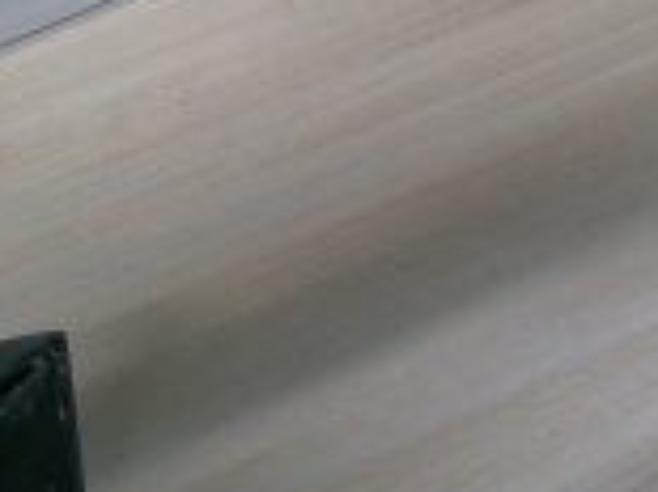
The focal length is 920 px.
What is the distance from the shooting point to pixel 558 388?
120mm

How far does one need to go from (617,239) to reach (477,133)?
0.081ft

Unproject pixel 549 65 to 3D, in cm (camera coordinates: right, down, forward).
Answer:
(3.2, -2.6, 13.1)

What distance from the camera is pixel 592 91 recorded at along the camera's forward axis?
0.426ft

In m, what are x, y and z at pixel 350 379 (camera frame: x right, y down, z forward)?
(0.003, 0.018, 0.123)

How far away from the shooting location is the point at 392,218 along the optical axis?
12.8 centimetres

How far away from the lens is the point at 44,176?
0.134 metres

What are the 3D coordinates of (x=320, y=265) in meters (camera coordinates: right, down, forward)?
(-0.001, 0.003, 0.127)

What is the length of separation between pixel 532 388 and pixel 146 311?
0.053 m

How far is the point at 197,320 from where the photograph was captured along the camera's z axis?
4.97 inches

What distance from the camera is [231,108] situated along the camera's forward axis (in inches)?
5.28

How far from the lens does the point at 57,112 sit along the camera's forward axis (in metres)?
0.136

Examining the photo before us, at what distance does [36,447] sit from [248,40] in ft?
0.232

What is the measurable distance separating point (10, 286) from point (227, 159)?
34mm

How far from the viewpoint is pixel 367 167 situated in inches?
5.12

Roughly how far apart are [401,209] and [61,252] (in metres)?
0.046

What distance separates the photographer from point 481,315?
124 millimetres

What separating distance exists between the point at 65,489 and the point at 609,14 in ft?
0.317
